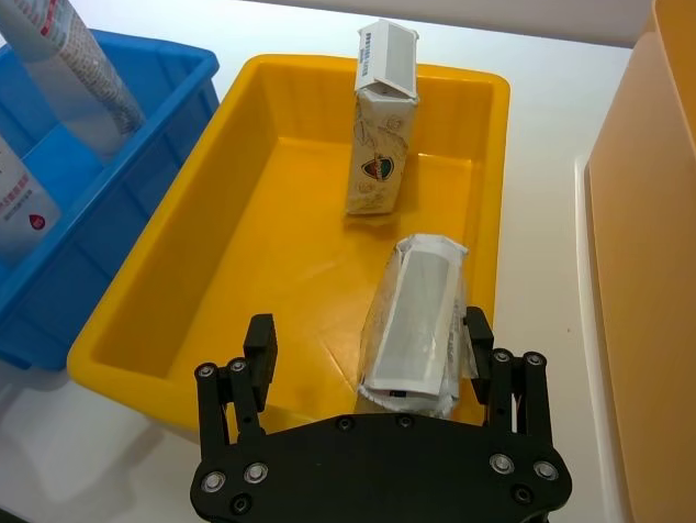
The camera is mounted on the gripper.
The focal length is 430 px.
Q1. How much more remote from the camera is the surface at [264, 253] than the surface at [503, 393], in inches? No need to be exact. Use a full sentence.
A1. Subtracting the depth of the surface at [503, 393] from that of the surface at [264, 253] gives 6 in.

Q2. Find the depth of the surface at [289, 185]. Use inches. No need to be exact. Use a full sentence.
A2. Along the camera's viewing axis, the surface at [289, 185] is 13 in out.

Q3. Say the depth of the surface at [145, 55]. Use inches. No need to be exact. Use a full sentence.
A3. In camera coordinates, the surface at [145, 55] has a depth of 13 in.

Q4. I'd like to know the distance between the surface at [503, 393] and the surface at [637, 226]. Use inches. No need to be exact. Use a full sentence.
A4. In the real scene, the surface at [503, 393] and the surface at [637, 226] are separated by 5 in, point to point.

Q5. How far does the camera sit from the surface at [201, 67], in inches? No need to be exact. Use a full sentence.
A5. The surface at [201, 67] is at a depth of 12 in.

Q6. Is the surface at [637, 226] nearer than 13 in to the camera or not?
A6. yes

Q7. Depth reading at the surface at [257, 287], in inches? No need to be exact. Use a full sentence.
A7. In camera coordinates, the surface at [257, 287] has a depth of 11 in.

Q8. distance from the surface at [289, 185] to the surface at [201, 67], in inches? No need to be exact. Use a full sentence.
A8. The 3D distance between the surface at [289, 185] and the surface at [201, 67] comes to 4 in.

